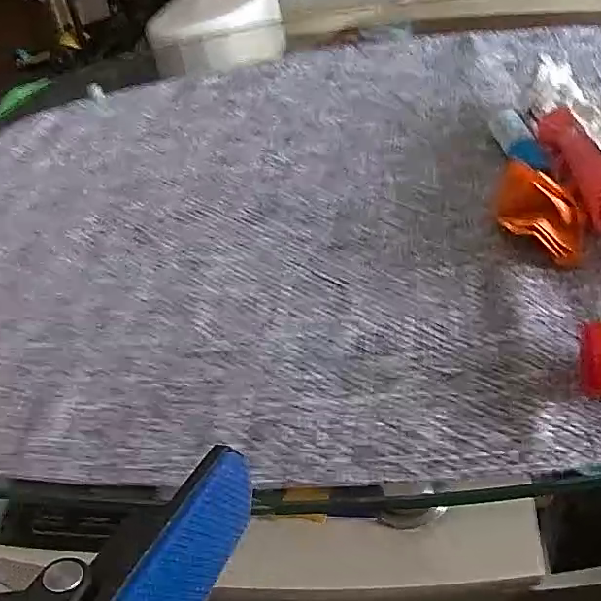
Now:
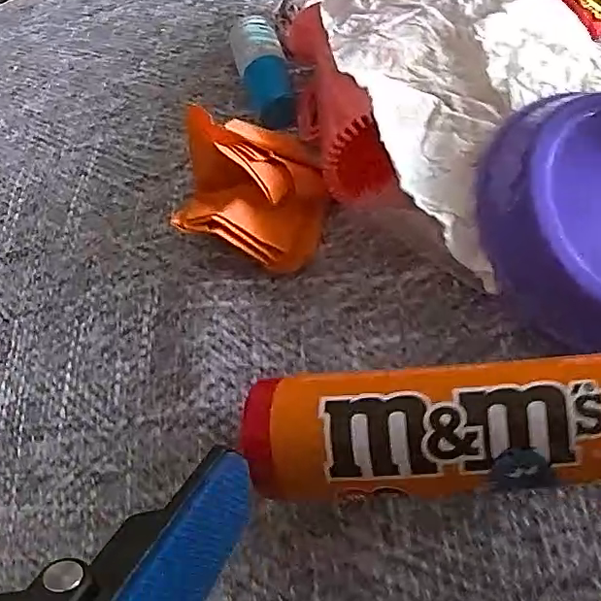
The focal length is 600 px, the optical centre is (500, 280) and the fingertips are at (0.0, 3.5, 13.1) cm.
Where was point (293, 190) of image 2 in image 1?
[575, 218]
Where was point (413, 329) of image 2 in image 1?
out of view
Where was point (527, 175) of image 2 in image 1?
out of view
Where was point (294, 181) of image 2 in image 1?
[575, 212]
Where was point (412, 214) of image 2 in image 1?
out of view
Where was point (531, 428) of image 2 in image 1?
out of view
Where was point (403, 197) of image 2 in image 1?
out of view
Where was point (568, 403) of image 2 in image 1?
out of view
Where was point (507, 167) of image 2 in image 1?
out of view
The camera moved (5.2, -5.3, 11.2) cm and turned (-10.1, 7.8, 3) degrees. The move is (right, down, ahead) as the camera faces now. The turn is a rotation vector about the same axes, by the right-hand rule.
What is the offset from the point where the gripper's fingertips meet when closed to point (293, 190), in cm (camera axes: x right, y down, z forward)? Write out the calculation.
In image 1: (575, 218)
Lens distortion: small
With the camera's turn undone = (575, 218) rotated by (10.1, -7.8, -3) degrees = (488, 107)
Disparity in x = 488 - 293 = 195 px
Pixels from centre = 488 - 500 = -12 px
Depth = (focal length · move right - pixels from centre · move ahead) / disparity = (600 · 5.2 - (-12) · 11.2) / 195 = (3120 - (-134.4)) / 195 = 3254.4 / 195 = 16.7 cm
Right of the camera ≈ -6.1 cm
Down from the camera ≈ -2.6 cm
Offset = (right, down, depth) - fingertips = (-6.1, -2.6, 16.7) - (0.0, 3.5, 13.1) = (-6.1, -6.1, 3.6) cm
Is that point where the fingertips would close? no
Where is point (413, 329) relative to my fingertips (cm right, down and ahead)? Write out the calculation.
In image 1: out of view, so can't triangulate
Estimated depth ≈ 15.5 cm
Right of the camera = (x - centre x) · depth / focal length = (413 - 500) · 15.5 / 600 = -2.2 cm
Down from the camera = (y - centre y) · depth / focal length = (329 - 280) · 15.5 / 600 = 1.3 cm
Offset = (right, down, depth) - fingertips = (-2.2, 1.3, 15.5) - (0.0, 3.5, 13.1) = (-2.2, -2.2, 2.4) cm
Is that point where the fingertips would close? no
